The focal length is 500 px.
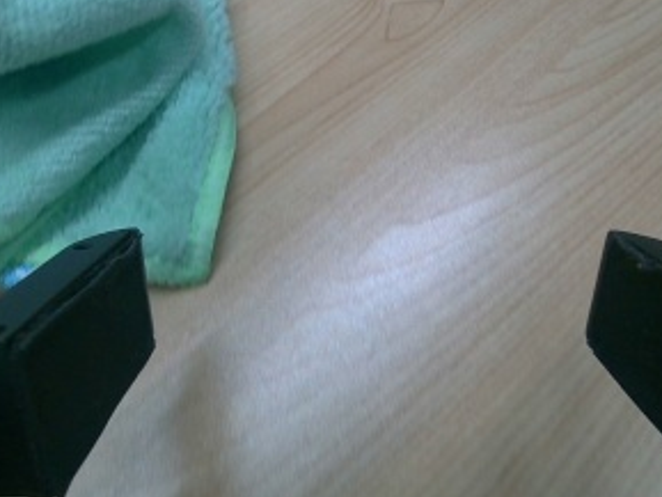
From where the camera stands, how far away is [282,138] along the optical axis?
0.509 feet

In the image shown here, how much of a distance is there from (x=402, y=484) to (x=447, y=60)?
0.134m

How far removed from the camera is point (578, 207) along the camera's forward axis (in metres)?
0.145

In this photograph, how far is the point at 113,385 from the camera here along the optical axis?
81 mm

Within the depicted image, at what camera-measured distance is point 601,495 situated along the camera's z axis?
11.0cm

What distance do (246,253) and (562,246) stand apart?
0.291 feet

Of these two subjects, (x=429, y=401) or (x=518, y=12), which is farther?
(x=518, y=12)

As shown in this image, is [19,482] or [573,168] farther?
[573,168]

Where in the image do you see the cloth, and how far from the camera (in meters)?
[26,111], 0.129 meters

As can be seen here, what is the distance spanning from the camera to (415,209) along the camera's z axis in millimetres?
144

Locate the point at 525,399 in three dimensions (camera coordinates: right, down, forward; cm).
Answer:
(4.8, 3.7, 12.0)

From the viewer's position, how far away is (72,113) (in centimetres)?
13.3

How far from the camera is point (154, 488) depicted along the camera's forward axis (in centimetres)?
11.1

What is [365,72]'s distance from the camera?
0.168m

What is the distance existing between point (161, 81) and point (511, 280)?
0.368ft

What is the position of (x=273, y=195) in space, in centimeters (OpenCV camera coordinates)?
(-1.7, -1.5, 14.6)

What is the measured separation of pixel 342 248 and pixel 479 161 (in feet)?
0.170

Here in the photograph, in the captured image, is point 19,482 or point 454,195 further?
point 454,195
